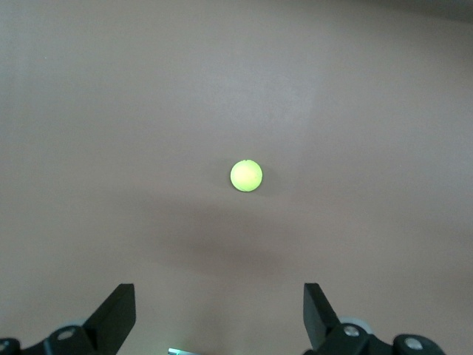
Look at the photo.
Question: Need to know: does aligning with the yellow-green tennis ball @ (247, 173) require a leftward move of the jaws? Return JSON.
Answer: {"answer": false}

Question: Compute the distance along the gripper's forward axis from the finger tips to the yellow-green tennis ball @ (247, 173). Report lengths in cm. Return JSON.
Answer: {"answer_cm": 42.3}

